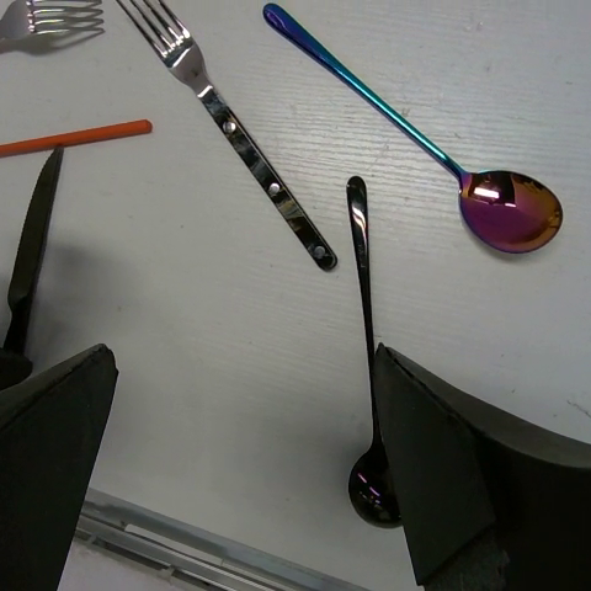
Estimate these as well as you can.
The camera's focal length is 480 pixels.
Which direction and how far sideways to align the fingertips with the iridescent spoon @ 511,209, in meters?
right 0.127 meters
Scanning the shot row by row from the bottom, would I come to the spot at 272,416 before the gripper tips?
yes
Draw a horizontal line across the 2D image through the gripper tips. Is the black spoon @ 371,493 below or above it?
below
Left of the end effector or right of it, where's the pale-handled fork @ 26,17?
left
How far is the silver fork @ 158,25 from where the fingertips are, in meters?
~0.259 meters
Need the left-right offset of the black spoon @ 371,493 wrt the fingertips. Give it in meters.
right 0.070 meters
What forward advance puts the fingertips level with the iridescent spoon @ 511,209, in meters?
~0.103 meters
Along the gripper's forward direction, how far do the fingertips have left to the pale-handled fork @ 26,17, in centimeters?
~26.1 centimeters
